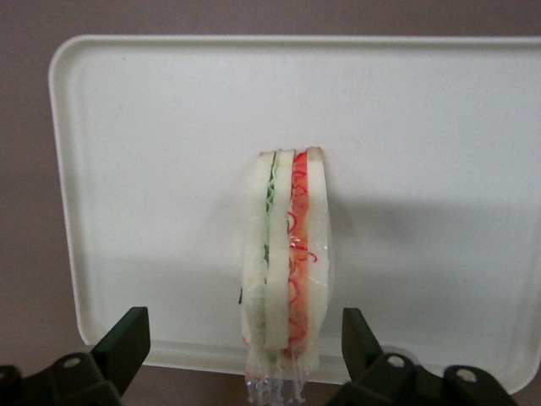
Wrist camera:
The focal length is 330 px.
- please estimate depth for the sandwich
Measure in centimeters. A rough figure will do. Return JSON.
- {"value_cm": 19}
- Camera distance of the spot at [513, 347]? Measure in centimeters. A rough figure will do. Return JSON.
- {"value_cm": 26}
- need distance the spot at [451, 103] to the cream tray near [152, 169]
Measure in centimeters. A rough figure will do. Return JSON.
- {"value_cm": 22}
- What's the as-the-crow-flies distance from the spot at [155, 325] to the spot at [160, 352]? Measure in centimeters. A rough figure will do. Return JSON.
- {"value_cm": 3}
